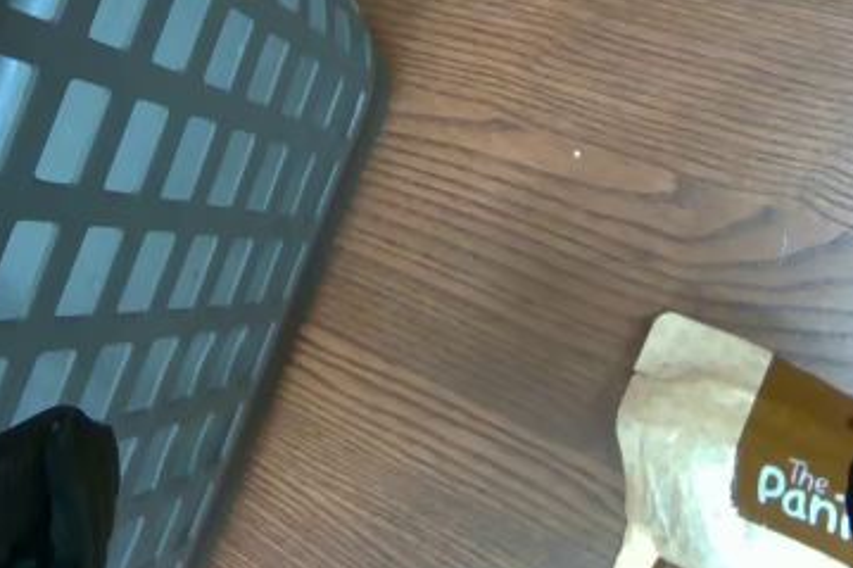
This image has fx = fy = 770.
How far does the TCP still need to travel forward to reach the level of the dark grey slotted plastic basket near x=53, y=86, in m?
0.097 meters
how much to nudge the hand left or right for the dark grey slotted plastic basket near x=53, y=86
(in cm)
left: 9.6 centimeters
